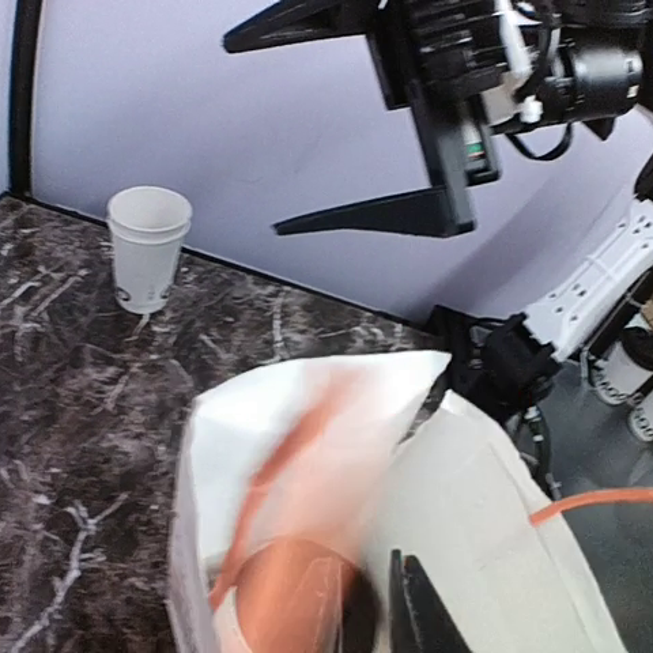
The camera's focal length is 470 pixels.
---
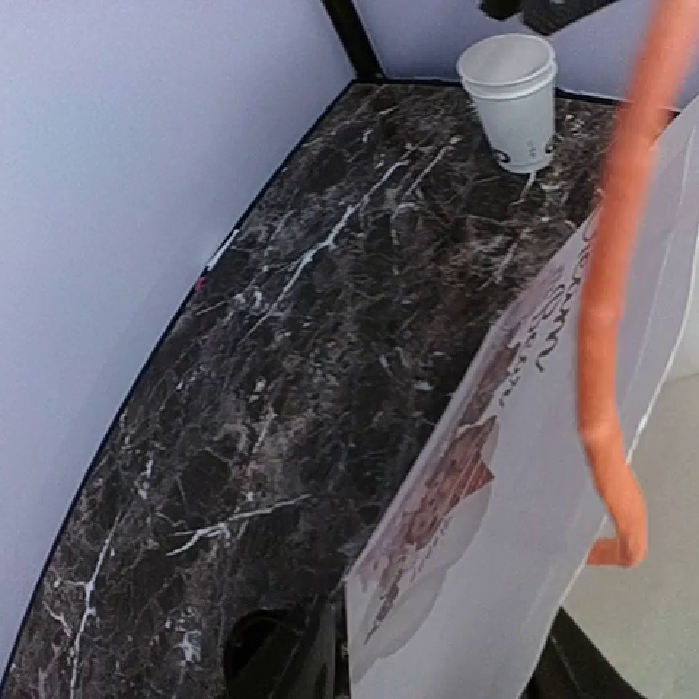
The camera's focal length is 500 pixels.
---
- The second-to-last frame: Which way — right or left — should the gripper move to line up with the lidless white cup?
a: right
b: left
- b
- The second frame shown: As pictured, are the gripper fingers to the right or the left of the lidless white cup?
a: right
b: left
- b
